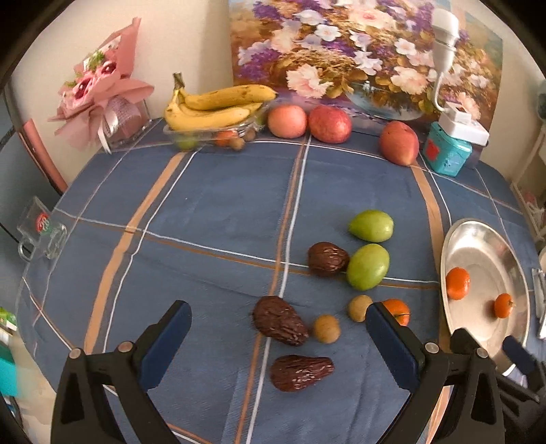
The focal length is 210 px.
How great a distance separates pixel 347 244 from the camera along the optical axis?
0.758ft

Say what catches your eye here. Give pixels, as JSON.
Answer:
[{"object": "teal box", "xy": [448, 154]}, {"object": "steel plate", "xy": [478, 236]}, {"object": "clear tray", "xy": [206, 138]}, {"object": "glass mug", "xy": [40, 233]}, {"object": "pink bouquet", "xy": [101, 93]}]

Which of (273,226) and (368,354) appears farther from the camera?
(273,226)

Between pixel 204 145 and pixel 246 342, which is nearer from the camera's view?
pixel 246 342

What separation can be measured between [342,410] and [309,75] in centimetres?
49.0

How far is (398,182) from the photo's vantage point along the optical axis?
10.83 inches

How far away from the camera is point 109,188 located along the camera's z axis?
1.049 feet

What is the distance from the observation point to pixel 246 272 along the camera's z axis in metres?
0.22

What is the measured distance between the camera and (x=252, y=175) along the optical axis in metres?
0.30

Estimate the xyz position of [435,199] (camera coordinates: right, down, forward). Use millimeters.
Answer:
(247, -62, 253)

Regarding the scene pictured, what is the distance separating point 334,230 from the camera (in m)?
0.24

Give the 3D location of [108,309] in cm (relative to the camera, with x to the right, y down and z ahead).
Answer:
(-21.4, 8.9, 19.3)

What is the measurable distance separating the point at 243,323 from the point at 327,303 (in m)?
0.09

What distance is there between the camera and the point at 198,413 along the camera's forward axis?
5.47 inches

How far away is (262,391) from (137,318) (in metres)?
0.16

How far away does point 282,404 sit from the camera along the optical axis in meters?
0.15

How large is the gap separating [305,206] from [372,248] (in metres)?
0.10
